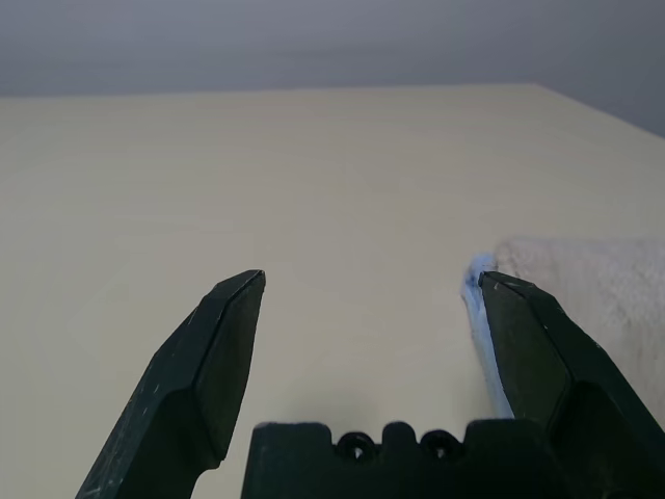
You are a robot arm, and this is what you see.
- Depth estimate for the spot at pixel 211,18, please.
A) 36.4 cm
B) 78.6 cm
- B
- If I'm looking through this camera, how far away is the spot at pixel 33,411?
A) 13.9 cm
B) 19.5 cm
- B
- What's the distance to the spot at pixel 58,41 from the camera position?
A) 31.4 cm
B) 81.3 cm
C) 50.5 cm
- B
